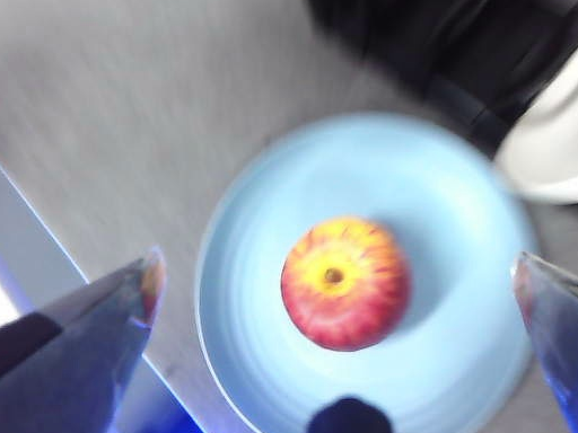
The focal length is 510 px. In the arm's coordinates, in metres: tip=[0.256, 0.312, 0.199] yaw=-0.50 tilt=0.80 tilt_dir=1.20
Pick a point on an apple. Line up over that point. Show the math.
Apple: pixel (344, 280)
Where the gripper would land: (371, 324)
Offset right in the image ≈ -0.012 m
Offset up in the image ≈ 0.021 m
Image right, in the arm's axes = (cos(yaw), sin(yaw)) = (cos(-0.50), sin(-0.50)) = (0.878, -0.479)
Image up, in the arm's axes = (-sin(yaw), cos(yaw)) = (0.479, 0.878)
Move = offset right × image right + offset up × image up = -0.012 × (0.878, -0.479) + 0.021 × (0.479, 0.878) = (0.000, 0.024) m
New position = tip + move = (0.256, 0.312) + (0.000, 0.024) = (0.256, 0.336) m
Length of the move = √(0.000² + 0.024²) = 0.024 m
Already lined up (within 0.02 m)? 0.024 ≥ 0.02, so no
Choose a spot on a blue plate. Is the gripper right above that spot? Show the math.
Blue plate: pixel (449, 367)
Where the gripper would land: (371, 324)
Offset right in the image ≈ 0.039 m
Offset up in the image ≈ -0.014 m
Image right, in the arm's axes = (cos(yaw), sin(yaw)) = (cos(-0.50), sin(-0.50)) = (0.878, -0.479)
Image up, in the arm's axes = (-sin(yaw), cos(yaw)) = (0.479, 0.878)
Move = offset right × image right + offset up × image up = 0.039 × (0.878, -0.479) + (-0.014) × (0.479, 0.878) = (0.028, -0.031) m
New position = tip + move = (0.256, 0.312) + (0.028, -0.031) = (0.284, 0.281) m
Length of the move = √(0.028² + (-0.031)²) = 0.042 m
Lined up (within 0.02 m)? 0.042 ≥ 0.02, so no
